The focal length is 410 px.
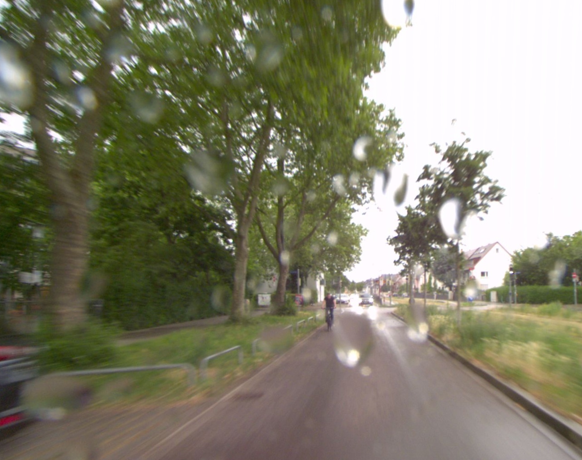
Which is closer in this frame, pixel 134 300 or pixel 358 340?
pixel 358 340

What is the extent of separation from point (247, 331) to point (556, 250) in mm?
38417

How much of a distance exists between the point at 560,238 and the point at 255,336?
41.4 metres

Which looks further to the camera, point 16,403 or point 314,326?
point 314,326

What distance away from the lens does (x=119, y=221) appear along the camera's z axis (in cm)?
2667

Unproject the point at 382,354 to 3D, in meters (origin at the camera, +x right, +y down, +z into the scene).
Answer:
(2.56, 3.42, 10.81)

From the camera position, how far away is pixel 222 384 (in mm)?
7658

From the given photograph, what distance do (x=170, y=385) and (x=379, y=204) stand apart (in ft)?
76.7

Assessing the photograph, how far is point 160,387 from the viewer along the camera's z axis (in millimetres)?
7501

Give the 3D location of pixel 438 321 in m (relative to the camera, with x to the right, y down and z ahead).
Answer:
(6.52, 3.97, 17.00)

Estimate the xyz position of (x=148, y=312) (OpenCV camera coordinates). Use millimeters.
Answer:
(-5810, 3593, 18610)

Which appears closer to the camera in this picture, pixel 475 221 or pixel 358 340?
pixel 475 221

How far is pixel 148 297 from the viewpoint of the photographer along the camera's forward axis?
1871 centimetres

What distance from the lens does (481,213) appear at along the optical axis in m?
13.3

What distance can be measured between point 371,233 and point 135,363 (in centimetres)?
4580

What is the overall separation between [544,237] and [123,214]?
142 feet

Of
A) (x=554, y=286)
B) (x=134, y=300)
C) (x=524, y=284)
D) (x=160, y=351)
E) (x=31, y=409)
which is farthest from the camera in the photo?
(x=524, y=284)

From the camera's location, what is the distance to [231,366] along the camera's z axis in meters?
9.30

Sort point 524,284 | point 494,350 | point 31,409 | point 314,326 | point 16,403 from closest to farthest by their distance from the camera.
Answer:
1. point 16,403
2. point 31,409
3. point 494,350
4. point 314,326
5. point 524,284

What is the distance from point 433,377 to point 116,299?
1281 centimetres

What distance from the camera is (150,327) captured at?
18402 millimetres

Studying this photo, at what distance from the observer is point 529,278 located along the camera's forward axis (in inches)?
1924

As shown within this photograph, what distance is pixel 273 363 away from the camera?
1005cm
